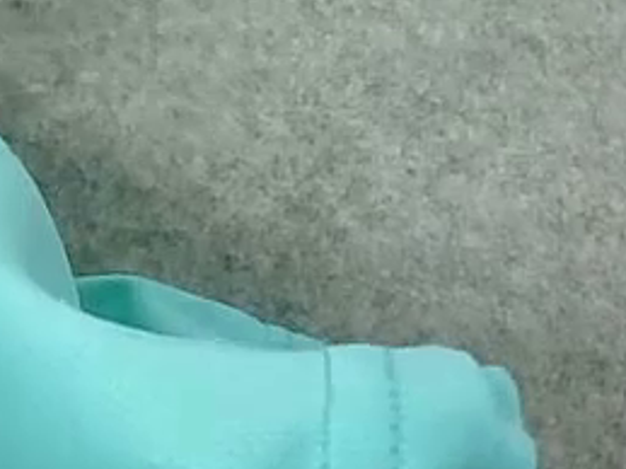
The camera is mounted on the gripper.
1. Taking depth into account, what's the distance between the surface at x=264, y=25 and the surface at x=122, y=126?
around 65 millimetres
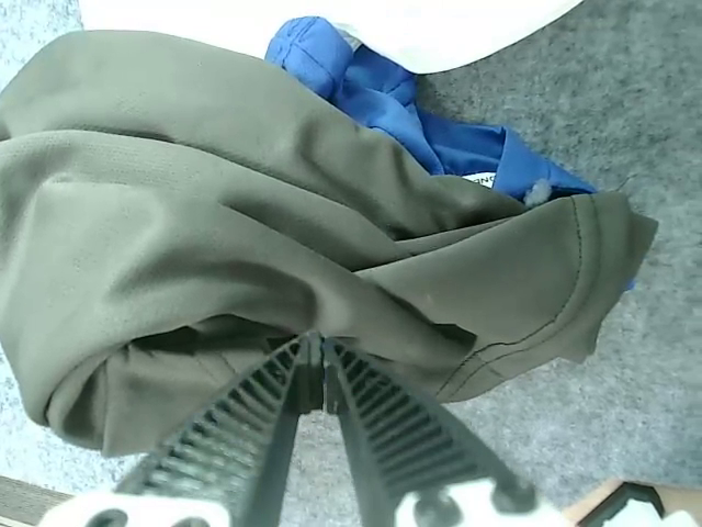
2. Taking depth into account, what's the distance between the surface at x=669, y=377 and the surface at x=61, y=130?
around 260 millimetres
